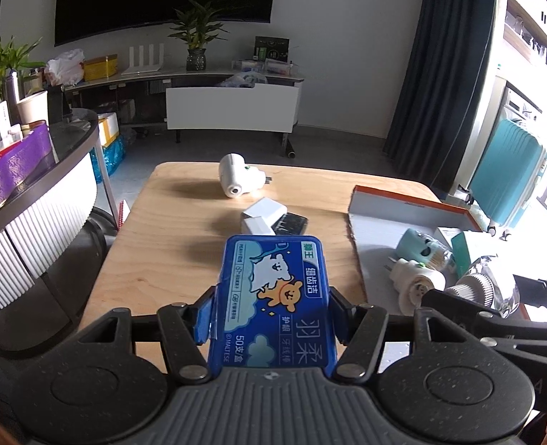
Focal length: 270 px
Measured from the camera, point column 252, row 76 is 1059 mm away.
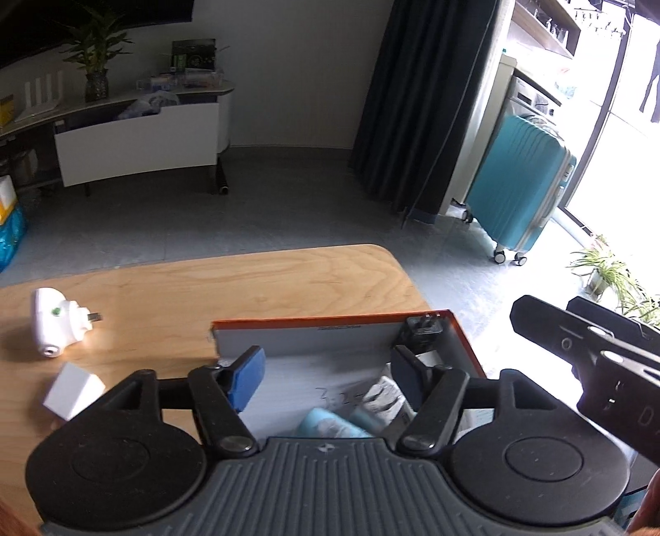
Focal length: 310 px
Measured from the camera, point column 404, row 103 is 1051 mm away.
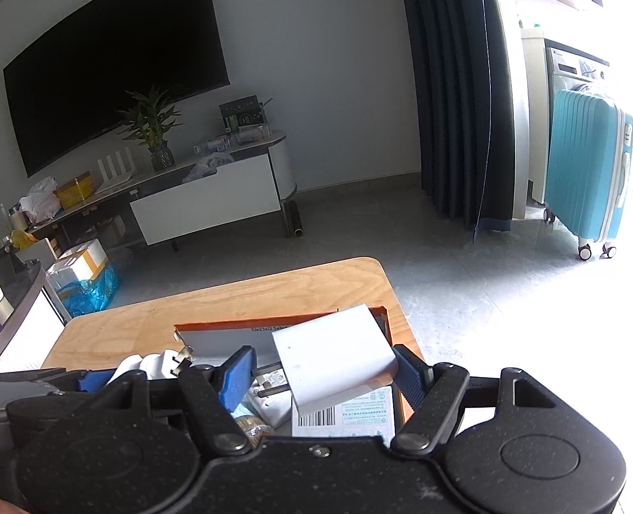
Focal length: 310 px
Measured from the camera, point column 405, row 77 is 1265 mm away.
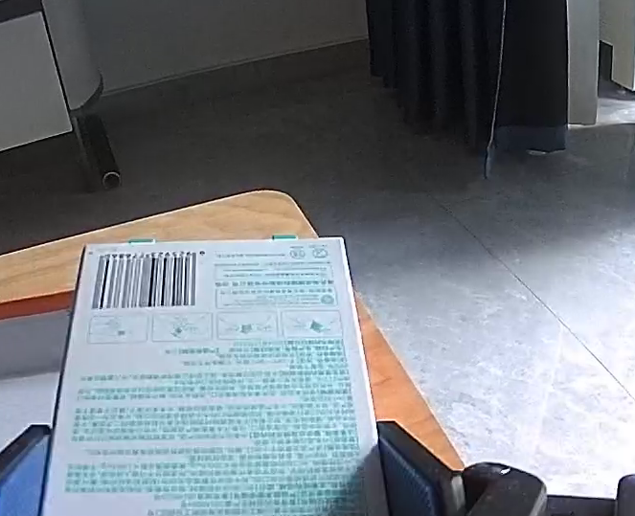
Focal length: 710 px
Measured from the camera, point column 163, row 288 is 145 mm away.
